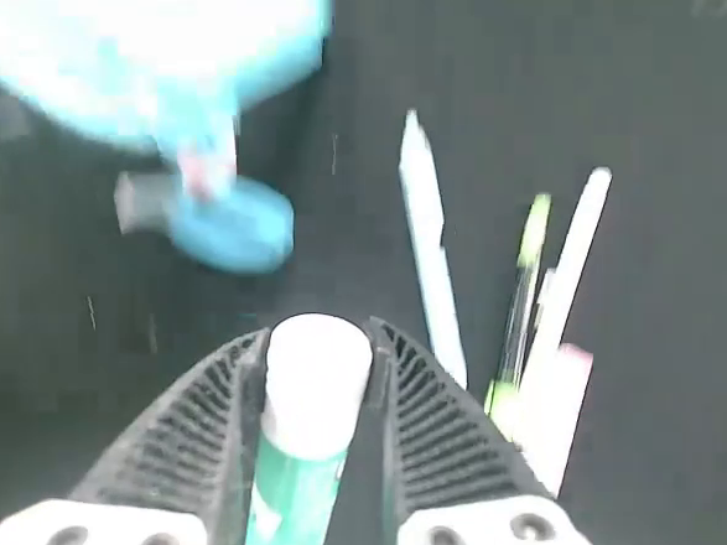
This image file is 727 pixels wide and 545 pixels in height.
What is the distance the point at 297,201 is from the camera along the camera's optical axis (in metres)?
0.294

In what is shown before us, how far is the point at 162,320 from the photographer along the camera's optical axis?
262 millimetres

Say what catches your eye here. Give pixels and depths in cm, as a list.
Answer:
- white-capped tube (312,392): 11.6 cm

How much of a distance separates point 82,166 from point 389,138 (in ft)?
0.524

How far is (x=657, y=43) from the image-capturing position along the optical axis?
1.260 ft

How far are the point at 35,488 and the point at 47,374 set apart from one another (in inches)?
1.86

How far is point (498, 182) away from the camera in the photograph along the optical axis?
325mm

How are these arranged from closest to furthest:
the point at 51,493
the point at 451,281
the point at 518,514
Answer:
the point at 518,514
the point at 51,493
the point at 451,281

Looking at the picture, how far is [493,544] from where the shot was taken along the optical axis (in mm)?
75

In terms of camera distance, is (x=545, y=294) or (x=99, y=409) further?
(x=545, y=294)

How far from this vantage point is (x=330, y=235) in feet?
0.964

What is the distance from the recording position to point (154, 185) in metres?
0.277

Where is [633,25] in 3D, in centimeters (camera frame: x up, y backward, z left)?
(16.6, -38.3, -18.1)

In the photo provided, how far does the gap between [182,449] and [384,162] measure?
0.788ft

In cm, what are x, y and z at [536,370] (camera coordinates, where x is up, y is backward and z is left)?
(-5.2, -30.1, -9.2)

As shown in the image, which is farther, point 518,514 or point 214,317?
point 214,317

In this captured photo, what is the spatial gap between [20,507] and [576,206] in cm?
31.8

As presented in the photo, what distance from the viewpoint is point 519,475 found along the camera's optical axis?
0.089m
